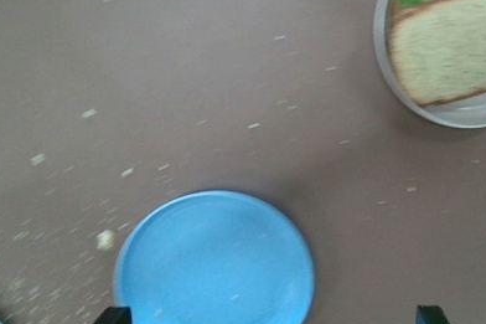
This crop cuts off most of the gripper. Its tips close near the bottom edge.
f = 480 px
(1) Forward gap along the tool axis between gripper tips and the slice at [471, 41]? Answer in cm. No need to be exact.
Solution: 30 cm.
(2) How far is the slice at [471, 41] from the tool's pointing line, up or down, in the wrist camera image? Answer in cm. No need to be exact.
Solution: 12 cm up.
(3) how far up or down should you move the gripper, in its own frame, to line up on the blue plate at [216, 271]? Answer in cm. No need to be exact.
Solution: 11 cm down.
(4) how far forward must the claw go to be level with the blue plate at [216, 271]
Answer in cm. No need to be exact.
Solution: 33 cm.
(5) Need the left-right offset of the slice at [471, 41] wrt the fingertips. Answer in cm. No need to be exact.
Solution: 17 cm to the right.
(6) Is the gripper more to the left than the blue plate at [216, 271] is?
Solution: No.
